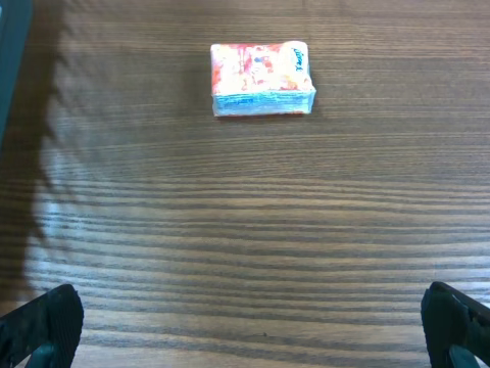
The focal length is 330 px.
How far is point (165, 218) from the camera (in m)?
0.219
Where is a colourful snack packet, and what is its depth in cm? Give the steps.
Pixel: (263, 86)
Endpoints: (213, 80), (309, 76)
Size in pixels = √((309 − 213)² + (80 − 76)²) = 96 px
Real size ≈ 6.9 cm
Depth = focal length × real size / size in pixels = 330 × 6.9 / 96 = 23.7 cm
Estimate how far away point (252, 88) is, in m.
0.234
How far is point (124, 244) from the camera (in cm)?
21.1
